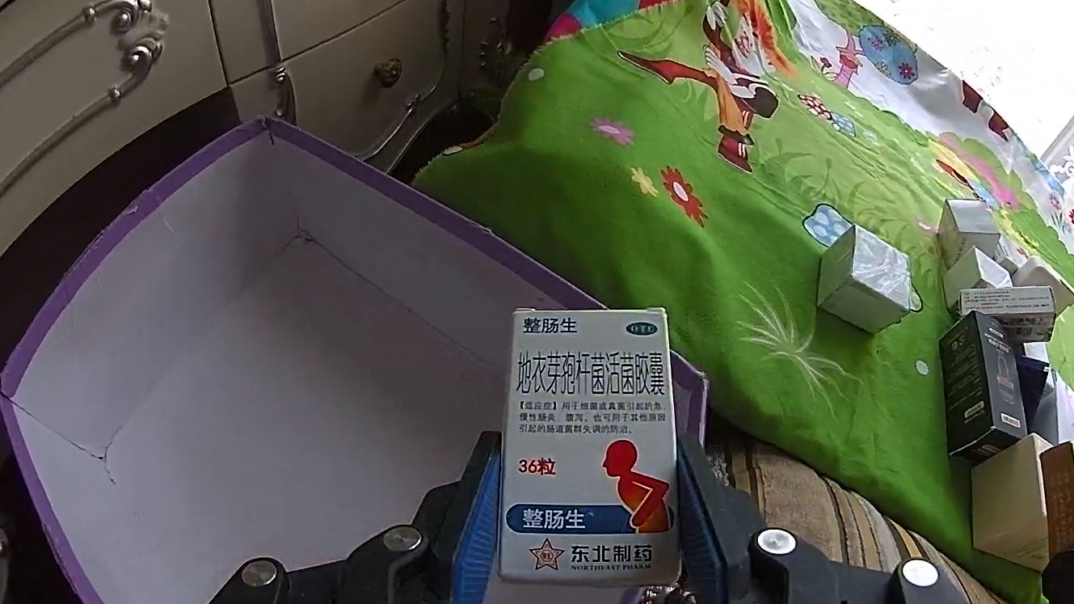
The estimated width of the medicine box is 39 millimetres.
Of the pair the medicine box and the purple bin, the one farther out is the purple bin.
